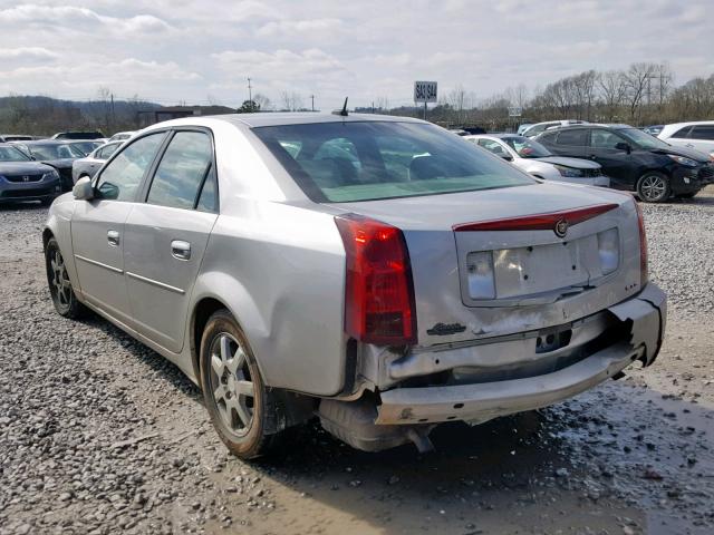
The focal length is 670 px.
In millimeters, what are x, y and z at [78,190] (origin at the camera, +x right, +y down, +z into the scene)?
(-1944, -541, 4672)

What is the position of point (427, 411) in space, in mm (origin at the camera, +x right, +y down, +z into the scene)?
(268, 546, 2527)

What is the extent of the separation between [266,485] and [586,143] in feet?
45.9

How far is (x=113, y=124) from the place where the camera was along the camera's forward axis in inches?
2223

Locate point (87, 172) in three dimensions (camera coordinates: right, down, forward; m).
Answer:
(-6.62, -2.34, 16.44)

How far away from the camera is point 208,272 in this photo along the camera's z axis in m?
3.25

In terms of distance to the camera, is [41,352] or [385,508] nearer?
[385,508]

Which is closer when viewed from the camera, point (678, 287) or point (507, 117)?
point (678, 287)

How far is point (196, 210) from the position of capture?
11.5 feet

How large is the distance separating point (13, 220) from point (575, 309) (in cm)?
1329

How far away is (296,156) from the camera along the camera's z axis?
3.31m

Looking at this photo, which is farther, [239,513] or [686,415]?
[686,415]

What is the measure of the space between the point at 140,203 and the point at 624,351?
285 centimetres

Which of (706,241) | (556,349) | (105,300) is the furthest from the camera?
(706,241)

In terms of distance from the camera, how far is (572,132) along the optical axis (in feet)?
51.0

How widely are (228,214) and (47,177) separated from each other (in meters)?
14.0

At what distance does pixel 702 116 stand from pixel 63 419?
4785cm

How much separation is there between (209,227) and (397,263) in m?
1.20

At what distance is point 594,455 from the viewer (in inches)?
131

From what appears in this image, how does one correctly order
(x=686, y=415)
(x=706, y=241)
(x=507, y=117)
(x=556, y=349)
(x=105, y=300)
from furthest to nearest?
(x=507, y=117), (x=706, y=241), (x=105, y=300), (x=686, y=415), (x=556, y=349)

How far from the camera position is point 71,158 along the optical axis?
18922 millimetres

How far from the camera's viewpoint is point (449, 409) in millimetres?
2545

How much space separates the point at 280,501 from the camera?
2.97 metres
